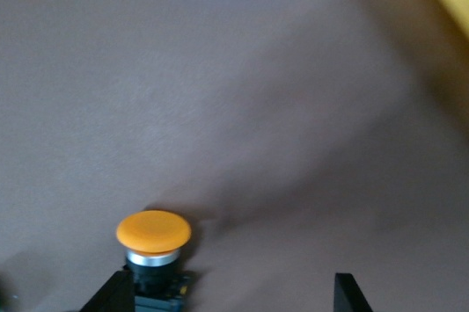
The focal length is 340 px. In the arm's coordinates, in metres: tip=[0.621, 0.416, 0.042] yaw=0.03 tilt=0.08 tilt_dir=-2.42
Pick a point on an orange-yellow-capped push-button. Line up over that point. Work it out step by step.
Orange-yellow-capped push-button: pixel (153, 233)
Going straight down, the gripper lands at: (246, 238)
Offset right in the image ≈ -0.050 m
Offset up in the image ≈ 0.013 m
Image right, in the arm's axes = (cos(yaw), sin(yaw)) = (cos(0.03), sin(0.03)) = (1.000, 0.030)
Image up, in the arm's axes = (-sin(yaw), cos(yaw)) = (-0.030, 1.000)
Move = offset right * image right + offset up * image up = -0.050 * (1.000, 0.030) + 0.013 * (-0.030, 1.000) = (-0.050, 0.011) m
Target = tip + move = (0.621, 0.416) + (-0.050, 0.011) = (0.571, 0.427) m
Distance to move = sqrt((-0.050)^2 + 0.011^2) = 0.051 m
Lined up before moving (within 0.02 m)? 0.051 >= 0.02, so no
